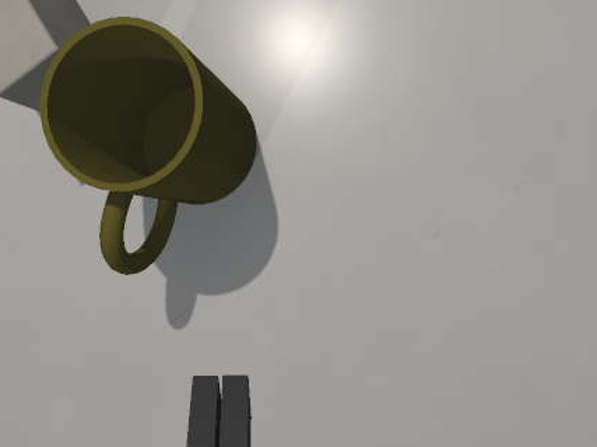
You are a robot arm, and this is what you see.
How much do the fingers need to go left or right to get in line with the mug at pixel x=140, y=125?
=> Left: 5.5 cm.
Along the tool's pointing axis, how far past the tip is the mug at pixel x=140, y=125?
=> About 21.9 cm.
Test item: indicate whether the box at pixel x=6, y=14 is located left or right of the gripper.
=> Left.
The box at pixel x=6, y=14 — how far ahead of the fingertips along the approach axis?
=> About 19.4 cm.
